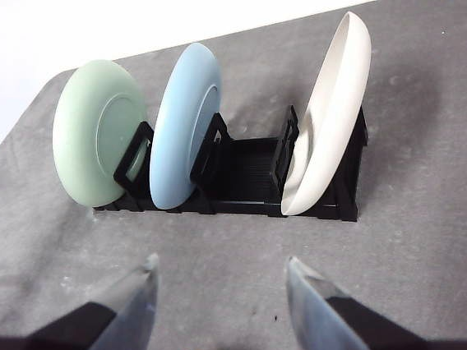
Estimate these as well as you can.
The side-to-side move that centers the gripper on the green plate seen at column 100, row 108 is 14.9 centimetres to the left.
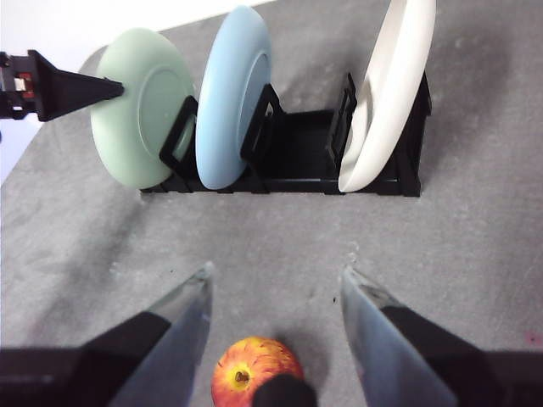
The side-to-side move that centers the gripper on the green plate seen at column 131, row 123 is 16.2 centimetres to the left.
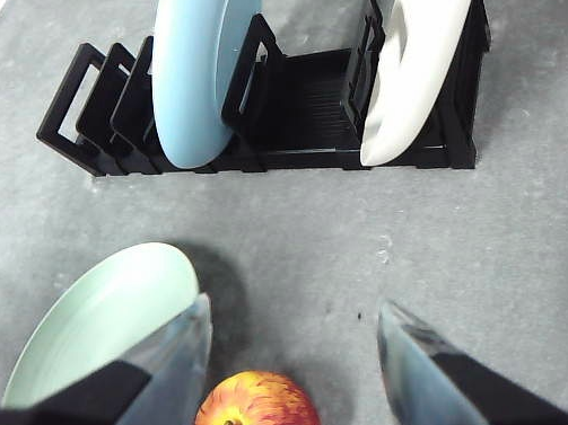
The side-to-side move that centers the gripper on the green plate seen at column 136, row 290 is 14.0 centimetres to the left.
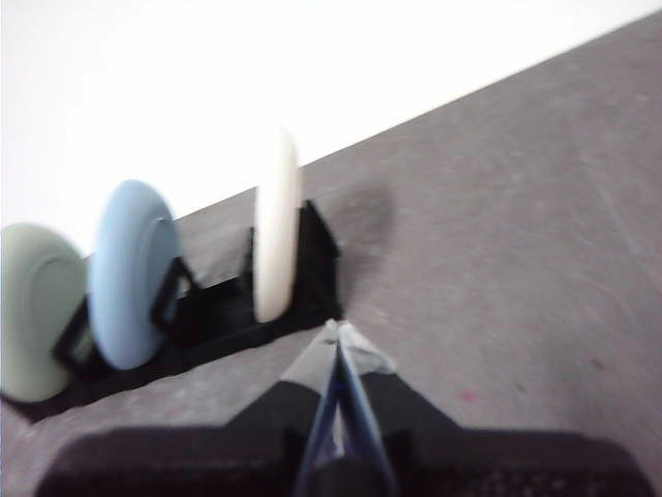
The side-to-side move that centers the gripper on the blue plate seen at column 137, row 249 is 18.5 centimetres to the left.
